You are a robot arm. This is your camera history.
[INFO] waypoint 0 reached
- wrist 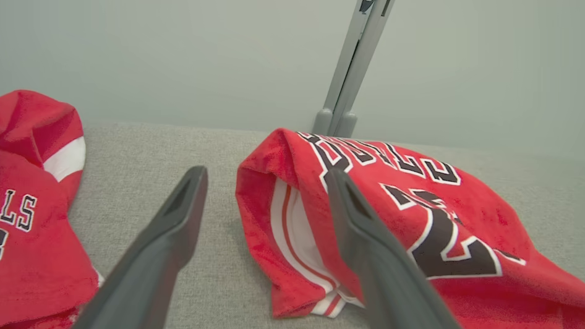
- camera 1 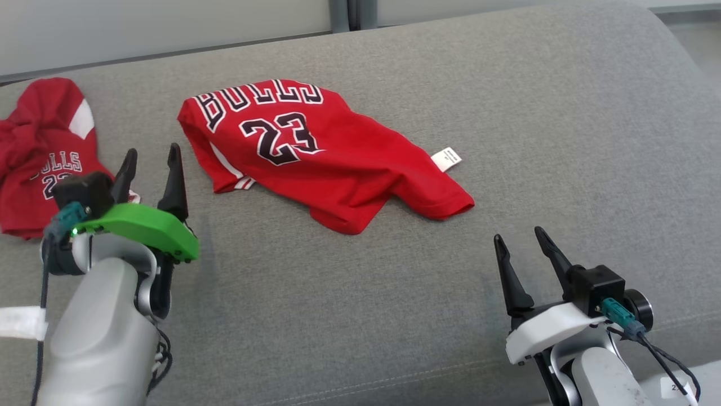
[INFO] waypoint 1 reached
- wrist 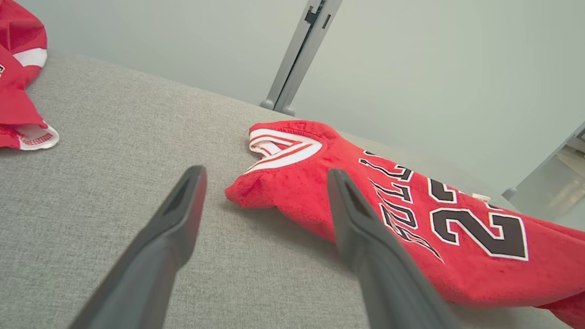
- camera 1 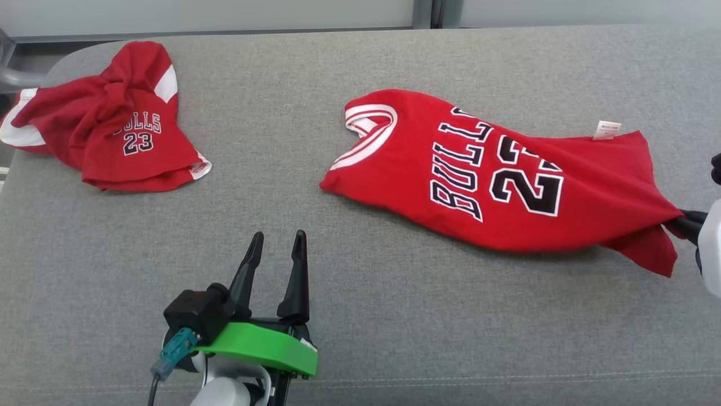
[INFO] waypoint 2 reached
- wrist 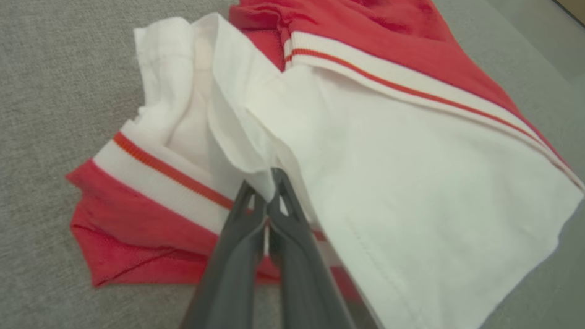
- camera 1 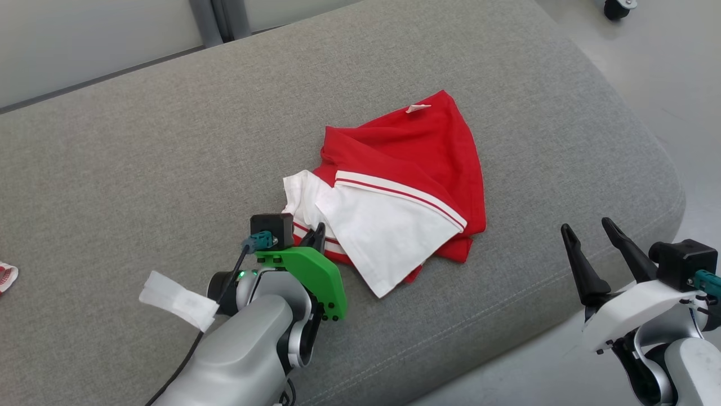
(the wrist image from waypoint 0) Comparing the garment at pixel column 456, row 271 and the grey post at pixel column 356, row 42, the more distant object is the grey post.
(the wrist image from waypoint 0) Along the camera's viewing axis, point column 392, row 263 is 7.2 centimeters out.
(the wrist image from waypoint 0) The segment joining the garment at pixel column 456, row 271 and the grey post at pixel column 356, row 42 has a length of 60.2 centimeters.
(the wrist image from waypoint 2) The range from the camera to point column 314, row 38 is 13.8 centimeters.
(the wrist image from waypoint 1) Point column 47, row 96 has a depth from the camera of 27.5 centimeters.
